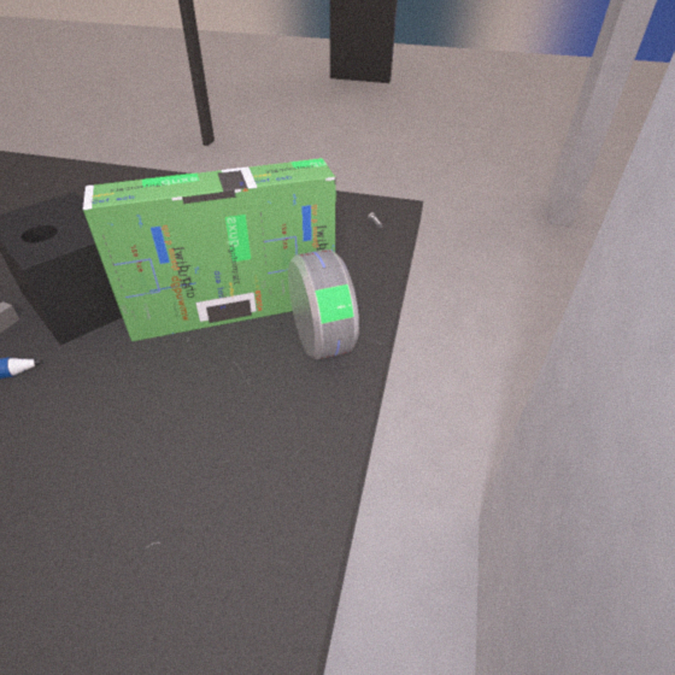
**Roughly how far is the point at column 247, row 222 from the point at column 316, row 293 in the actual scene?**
~0.085 metres

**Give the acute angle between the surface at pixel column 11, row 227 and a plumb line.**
~90°

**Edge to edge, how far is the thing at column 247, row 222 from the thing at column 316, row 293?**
~0.006 metres

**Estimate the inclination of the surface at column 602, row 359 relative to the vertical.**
~0°

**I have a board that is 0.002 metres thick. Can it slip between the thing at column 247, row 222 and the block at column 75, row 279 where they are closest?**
Yes

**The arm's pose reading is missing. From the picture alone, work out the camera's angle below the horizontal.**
~43°

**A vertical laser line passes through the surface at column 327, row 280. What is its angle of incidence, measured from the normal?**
~26°

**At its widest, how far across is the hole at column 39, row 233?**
~0.027 metres

